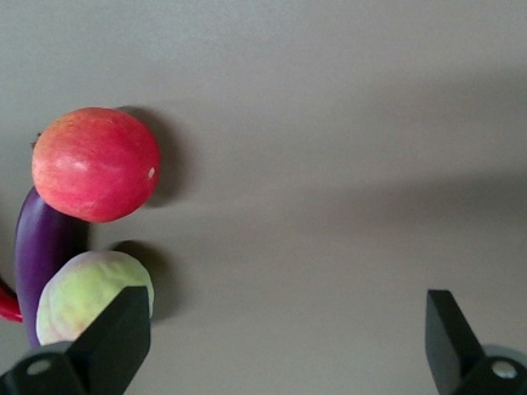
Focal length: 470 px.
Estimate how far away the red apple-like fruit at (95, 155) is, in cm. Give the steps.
Real size ≈ 7.6 cm
Edges: (95, 107), (95, 222)
Size in the image = 222 - 107 = 115 px
Distance = focal length * real size / size in the image = 470 * 7.6 / 115 = 31.1 cm
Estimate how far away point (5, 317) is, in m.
0.400
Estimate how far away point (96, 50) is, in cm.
34.6
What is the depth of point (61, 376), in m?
0.104
